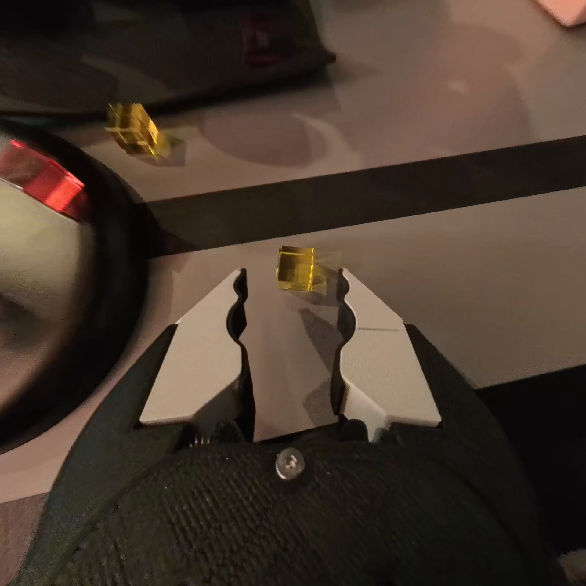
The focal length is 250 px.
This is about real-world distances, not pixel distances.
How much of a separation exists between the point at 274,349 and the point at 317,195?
5.07 inches

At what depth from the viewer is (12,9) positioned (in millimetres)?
208

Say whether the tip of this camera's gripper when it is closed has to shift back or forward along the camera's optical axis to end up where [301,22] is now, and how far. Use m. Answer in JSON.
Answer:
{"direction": "forward", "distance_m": 0.077}

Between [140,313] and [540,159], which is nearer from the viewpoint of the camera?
[140,313]

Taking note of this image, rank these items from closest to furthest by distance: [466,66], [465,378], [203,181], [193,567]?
[193,567], [465,378], [203,181], [466,66]

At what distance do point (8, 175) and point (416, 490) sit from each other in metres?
0.23

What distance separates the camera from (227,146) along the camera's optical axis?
0.21 m

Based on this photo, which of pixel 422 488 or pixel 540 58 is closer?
pixel 422 488

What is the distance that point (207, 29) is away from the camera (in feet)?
0.74

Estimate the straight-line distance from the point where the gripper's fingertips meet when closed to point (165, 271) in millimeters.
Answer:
104

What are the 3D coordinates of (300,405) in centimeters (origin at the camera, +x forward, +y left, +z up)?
(17.3, -0.5, -7.9)

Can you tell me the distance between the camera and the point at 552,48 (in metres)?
0.24

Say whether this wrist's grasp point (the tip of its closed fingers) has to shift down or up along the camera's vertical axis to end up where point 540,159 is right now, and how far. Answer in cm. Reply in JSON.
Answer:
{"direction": "up", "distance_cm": 10.3}

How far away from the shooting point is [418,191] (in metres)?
0.21

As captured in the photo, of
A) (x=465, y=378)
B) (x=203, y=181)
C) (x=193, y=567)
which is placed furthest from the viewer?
(x=203, y=181)

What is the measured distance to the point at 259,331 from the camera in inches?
7.15

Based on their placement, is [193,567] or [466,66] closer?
[193,567]

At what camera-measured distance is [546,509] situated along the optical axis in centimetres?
16.3

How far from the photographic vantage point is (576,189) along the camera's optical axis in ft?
0.69

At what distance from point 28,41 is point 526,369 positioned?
48.8 centimetres

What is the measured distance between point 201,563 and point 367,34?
1.199ft

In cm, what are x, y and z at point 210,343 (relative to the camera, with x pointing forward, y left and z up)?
(8.5, 2.9, -1.7)

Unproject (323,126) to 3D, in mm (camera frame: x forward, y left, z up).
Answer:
(217, -27, 147)

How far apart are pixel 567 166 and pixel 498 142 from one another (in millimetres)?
63

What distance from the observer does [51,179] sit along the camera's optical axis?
0.15m

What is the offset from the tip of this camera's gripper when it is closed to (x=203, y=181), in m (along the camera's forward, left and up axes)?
(0.050, 0.074, 0.079)
